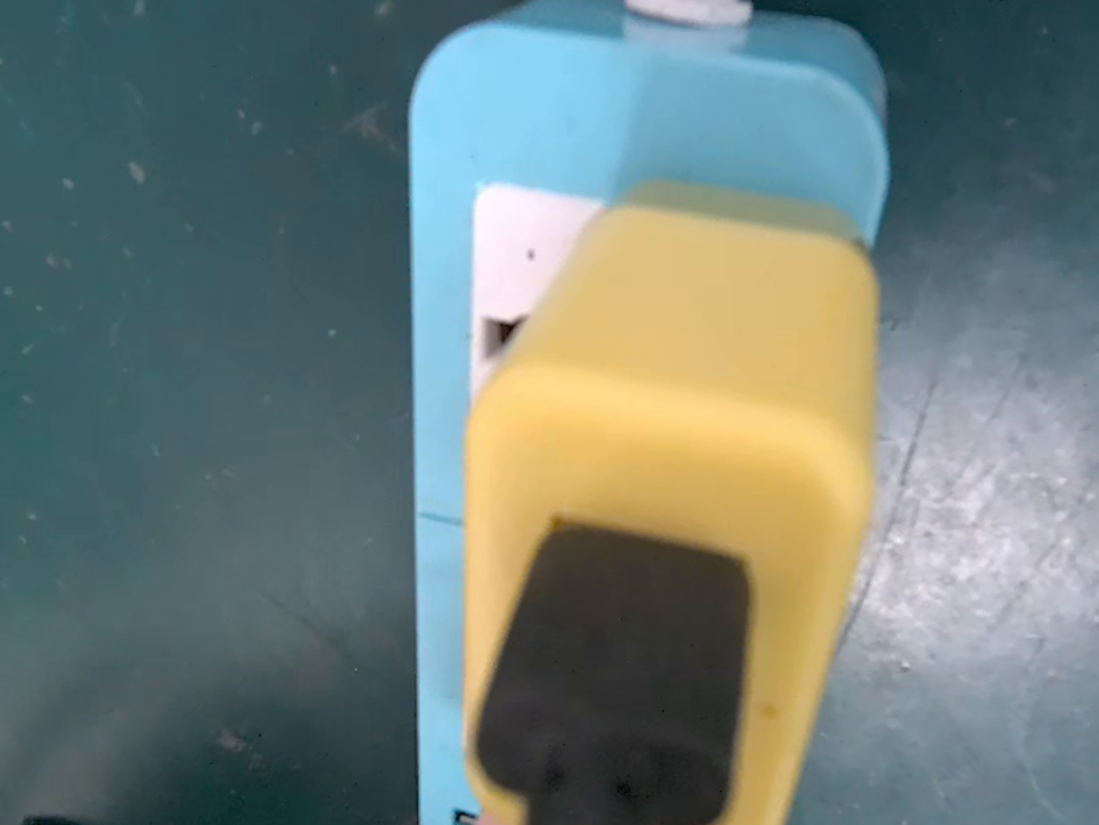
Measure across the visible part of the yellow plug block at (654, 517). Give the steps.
Physical span ≈ 2.8 cm
Edges: (467, 471), (855, 568)
Span in pixels = √((855 - 467)² + (568 - 471)²) = 400 px
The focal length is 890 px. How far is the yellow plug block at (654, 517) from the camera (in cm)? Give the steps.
Distance = focal length × physical span / span in pixels = 890 × 2.8 / 400 = 6.2 cm
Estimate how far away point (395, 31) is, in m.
0.124
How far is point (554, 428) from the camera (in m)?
0.062
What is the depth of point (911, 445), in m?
0.132
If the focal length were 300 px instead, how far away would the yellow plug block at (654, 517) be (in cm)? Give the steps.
Distance = focal length × physical span / span in pixels = 300 × 2.8 / 400 = 2.1 cm
